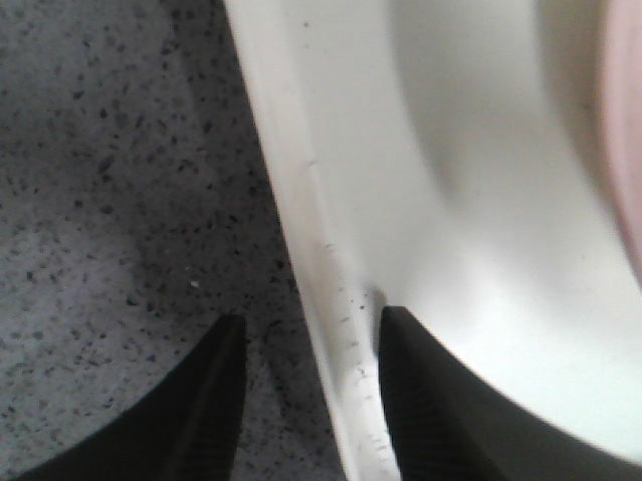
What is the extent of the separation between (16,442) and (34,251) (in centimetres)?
6.2

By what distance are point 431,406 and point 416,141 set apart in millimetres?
59

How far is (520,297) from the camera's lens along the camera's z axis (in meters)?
0.126

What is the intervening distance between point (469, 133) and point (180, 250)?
0.077 metres

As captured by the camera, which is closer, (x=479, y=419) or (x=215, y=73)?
(x=479, y=419)

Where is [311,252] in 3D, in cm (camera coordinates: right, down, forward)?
(-0.2, 0.3, 12.4)

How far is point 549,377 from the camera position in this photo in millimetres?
132

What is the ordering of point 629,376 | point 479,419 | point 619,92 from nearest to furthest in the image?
1. point 479,419
2. point 619,92
3. point 629,376

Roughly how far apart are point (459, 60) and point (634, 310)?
75mm

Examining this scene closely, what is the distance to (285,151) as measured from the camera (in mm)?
118

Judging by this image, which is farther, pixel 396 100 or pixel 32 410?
pixel 32 410

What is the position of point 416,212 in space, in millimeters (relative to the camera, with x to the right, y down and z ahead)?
(23, -7, 121)

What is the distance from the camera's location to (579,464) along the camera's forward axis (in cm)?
6.5

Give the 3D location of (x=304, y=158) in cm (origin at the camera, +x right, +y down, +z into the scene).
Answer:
(-0.4, -2.0, 11.8)

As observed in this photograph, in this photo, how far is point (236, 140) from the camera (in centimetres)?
11.9

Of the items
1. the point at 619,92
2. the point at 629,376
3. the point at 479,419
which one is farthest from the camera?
the point at 629,376

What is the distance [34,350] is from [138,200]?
0.181ft

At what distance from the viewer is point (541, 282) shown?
0.125 meters

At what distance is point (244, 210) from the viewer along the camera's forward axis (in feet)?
0.409

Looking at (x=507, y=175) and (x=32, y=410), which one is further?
(x=32, y=410)

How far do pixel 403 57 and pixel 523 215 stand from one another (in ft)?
0.154

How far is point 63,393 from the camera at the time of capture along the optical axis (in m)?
0.143

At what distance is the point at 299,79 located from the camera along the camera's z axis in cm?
11.3
